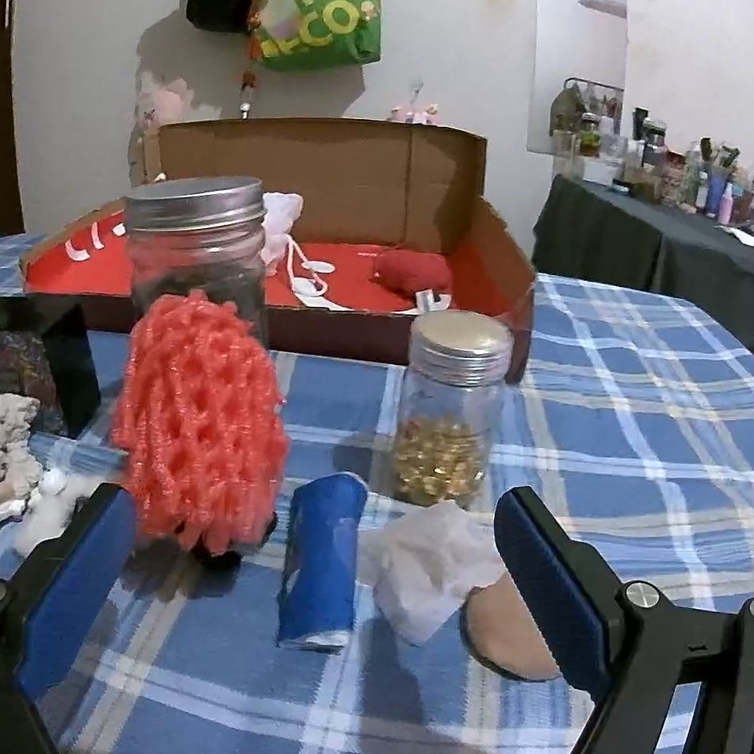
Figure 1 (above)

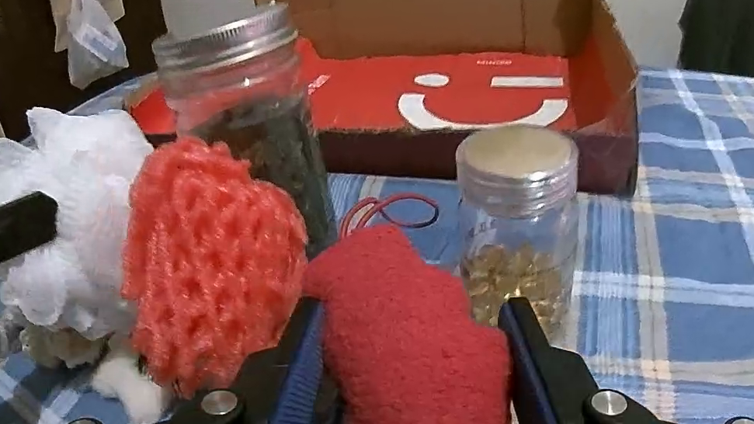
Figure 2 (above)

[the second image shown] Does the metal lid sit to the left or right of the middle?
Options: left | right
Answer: right
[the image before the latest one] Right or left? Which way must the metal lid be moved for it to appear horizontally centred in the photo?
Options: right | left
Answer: right
